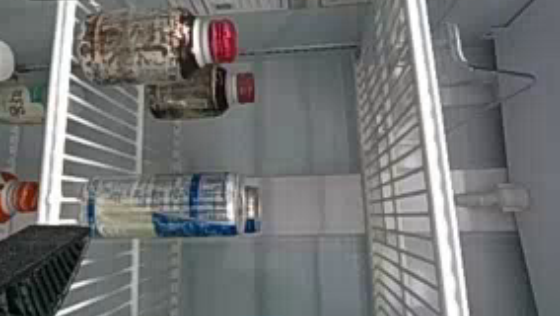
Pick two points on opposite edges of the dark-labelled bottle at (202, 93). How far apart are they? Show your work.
Real size ≈ 13.0 cm
Edge pixels: (150, 111), (253, 77)
Apparent size = sqrt((253 - 150)^2 + (111 - 77)^2) = 108 px
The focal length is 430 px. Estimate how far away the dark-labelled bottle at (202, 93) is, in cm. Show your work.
Distance = focal length * real size / apparent size = 430 * 13.0 / 108 = 51.8 cm
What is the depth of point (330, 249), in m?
0.615
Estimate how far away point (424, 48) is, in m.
0.306
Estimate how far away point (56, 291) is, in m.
0.142
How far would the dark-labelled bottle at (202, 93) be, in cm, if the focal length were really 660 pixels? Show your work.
Distance = focal length * real size / apparent size = 660 * 13.0 / 108 = 79.4 cm
